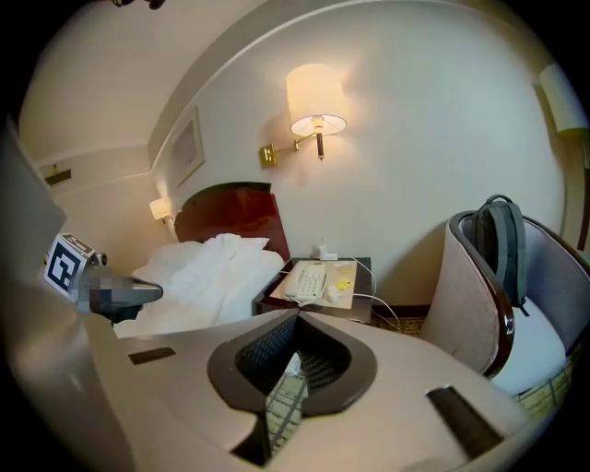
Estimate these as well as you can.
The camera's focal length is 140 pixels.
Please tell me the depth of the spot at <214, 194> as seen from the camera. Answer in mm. 1103
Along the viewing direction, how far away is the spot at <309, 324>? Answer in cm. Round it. 9
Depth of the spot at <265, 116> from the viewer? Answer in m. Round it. 0.69
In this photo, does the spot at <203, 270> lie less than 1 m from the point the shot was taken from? Yes
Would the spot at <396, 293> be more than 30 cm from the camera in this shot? Yes
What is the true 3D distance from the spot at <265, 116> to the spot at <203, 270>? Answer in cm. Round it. 96
